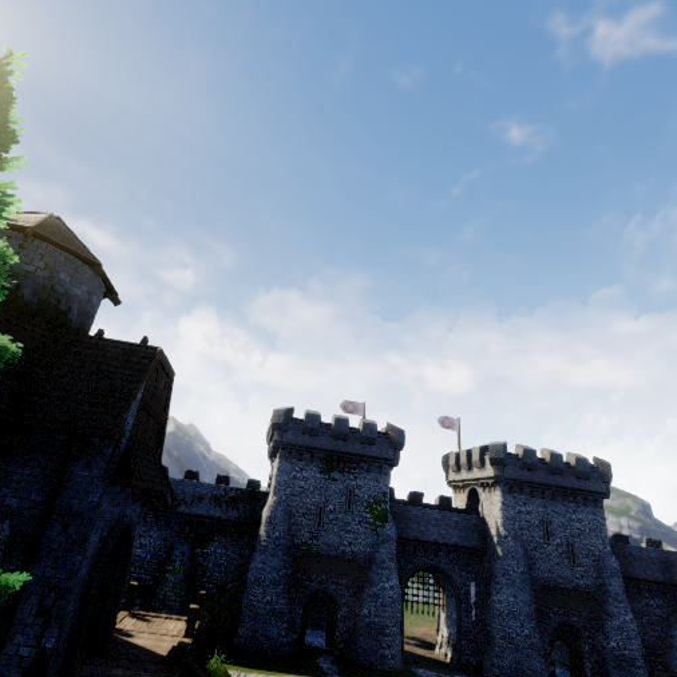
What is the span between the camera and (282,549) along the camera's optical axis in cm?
3413

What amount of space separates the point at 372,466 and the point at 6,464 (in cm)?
3075

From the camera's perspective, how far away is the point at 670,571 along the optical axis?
135 feet

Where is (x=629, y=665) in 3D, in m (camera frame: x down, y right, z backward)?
(24.85, 22.08, -36.24)

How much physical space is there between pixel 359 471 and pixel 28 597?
29.9 m

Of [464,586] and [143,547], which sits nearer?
[143,547]

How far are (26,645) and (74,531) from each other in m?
2.29

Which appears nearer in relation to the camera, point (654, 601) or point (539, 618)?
point (539, 618)

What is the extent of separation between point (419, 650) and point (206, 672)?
3152cm

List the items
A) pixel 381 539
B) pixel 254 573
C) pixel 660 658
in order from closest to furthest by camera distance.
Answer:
pixel 254 573, pixel 381 539, pixel 660 658

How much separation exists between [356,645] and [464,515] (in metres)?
14.4

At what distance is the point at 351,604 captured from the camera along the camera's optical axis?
34421 mm

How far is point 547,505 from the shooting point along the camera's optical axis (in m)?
40.3

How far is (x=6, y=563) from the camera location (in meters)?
10.2

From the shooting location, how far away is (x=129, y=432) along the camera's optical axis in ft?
40.2

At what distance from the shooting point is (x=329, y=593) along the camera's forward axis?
116 ft

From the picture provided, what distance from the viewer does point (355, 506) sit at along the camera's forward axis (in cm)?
3688

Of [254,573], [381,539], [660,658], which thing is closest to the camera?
[254,573]

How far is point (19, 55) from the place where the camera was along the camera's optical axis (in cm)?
529

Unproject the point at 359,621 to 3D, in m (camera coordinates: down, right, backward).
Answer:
(20.99, 1.40, -33.83)

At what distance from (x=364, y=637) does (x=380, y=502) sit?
9.25 meters

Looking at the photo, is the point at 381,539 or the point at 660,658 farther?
the point at 660,658

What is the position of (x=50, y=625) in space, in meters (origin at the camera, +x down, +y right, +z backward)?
(6.46, -6.55, -9.82)
